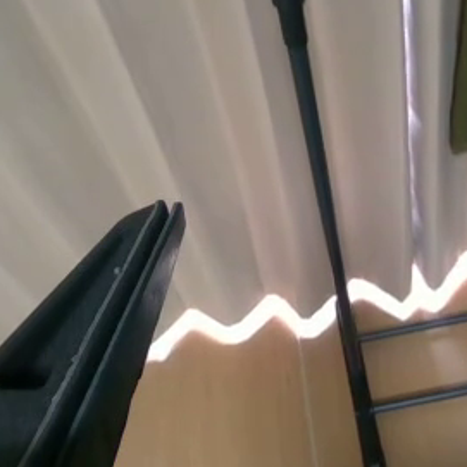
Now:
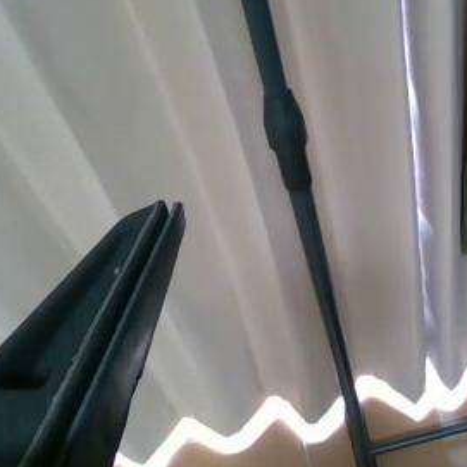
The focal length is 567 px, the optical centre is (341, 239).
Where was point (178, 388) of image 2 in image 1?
[185, 279]
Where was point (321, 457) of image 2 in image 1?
[312, 350]
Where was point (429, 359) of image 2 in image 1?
[416, 262]
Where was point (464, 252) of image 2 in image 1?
[452, 152]
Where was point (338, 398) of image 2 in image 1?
[331, 299]
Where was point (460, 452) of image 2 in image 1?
[439, 343]
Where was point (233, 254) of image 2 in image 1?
[239, 146]
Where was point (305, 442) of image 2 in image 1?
[299, 336]
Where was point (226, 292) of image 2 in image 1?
[232, 183]
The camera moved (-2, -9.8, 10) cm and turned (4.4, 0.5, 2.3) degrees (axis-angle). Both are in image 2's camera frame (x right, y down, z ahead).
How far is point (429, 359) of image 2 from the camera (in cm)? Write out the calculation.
In image 1: (416, 262)
Lens distortion: small
Without the rotation = (416, 262) rotated by (-4.4, -0.5, -2.3) degrees = (413, 303)
Disparity in y = 303 - 359 = -56 px
Pixels from centre = 303 - 239 = 64 px
Depth = (focal length · move down - pixels from centre · move ahead) / disparity = (567 · (-9.8) - 64 · 10) / (-56) = (-5556.6 - 640) / (-56) = -6196.6 / (-56) = 110.7 cm
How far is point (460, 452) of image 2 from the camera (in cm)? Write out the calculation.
In image 1: (439, 343)
Lens distortion: small
Without the rotation = (439, 343) rotated by (-4.4, -0.5, -2.3) degrees = (441, 385)
Disparity in y = 385 - 452 = -67 px
Pixels from centre = 385 - 239 = 146 px
Depth = (focal length · move down - pixels from centre · move ahead) / disparity = (567 · (-9.8) - 146 · 10) / (-67) = (-5556.6 - 1460) / (-67) = -7016.6 / (-67) = 104.7 cm
